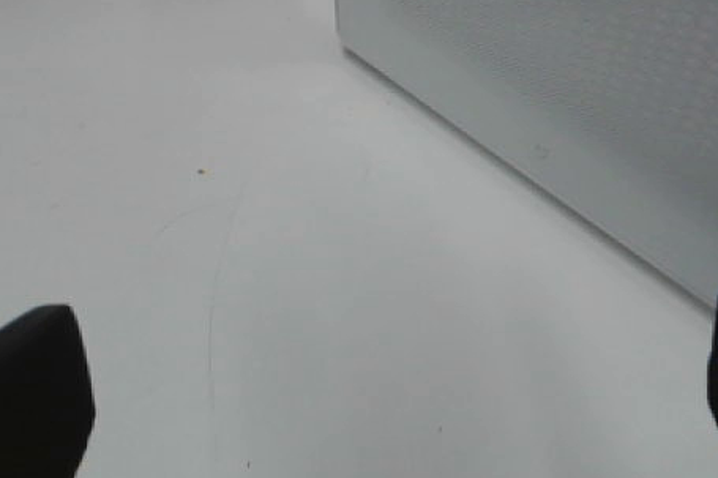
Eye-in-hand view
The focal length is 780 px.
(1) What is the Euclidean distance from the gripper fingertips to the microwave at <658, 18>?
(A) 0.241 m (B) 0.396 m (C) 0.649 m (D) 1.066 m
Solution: (A) 0.241 m
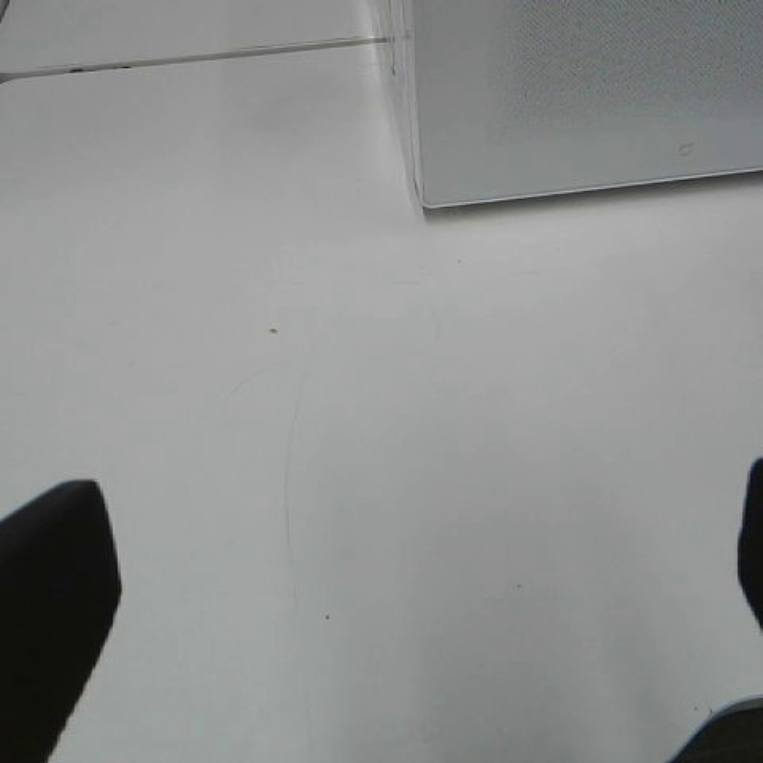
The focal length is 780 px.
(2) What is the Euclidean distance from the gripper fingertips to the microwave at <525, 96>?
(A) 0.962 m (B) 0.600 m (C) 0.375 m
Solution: (C) 0.375 m
